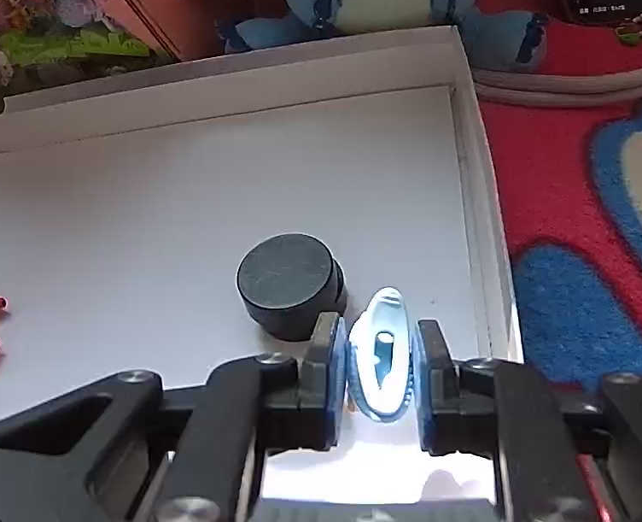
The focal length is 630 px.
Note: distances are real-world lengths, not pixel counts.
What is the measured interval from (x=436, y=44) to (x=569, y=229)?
11.0 centimetres

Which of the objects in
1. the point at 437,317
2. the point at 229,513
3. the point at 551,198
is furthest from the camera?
the point at 551,198

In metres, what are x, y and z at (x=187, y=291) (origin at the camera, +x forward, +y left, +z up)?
(0.242, 0.051, -0.012)

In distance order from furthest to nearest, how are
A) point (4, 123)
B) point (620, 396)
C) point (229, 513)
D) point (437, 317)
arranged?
point (4, 123), point (437, 317), point (620, 396), point (229, 513)

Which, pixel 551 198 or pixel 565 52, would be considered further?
pixel 565 52

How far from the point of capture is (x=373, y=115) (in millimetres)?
286

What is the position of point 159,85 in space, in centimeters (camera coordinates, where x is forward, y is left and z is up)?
(30.4, 8.2, 8.6)

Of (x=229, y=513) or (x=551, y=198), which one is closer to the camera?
(x=229, y=513)

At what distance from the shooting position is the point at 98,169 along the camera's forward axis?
30.6 cm

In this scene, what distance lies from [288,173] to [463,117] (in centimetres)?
7.9

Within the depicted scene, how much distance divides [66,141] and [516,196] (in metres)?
0.240

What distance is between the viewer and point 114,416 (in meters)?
0.079

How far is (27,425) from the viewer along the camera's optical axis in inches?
3.02

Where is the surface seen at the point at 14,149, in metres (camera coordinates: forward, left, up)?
(0.337, 0.180, 0.059)

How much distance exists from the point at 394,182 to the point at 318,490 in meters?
0.129

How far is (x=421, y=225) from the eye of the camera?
0.785 feet

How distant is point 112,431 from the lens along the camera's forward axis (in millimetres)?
76

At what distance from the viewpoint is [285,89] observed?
0.298 metres

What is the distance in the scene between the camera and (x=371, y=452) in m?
0.186

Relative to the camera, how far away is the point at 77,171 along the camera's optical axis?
31.0 cm

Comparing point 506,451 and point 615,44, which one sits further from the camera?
point 615,44

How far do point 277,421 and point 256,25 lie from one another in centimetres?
24.4

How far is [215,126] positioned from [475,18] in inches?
5.42
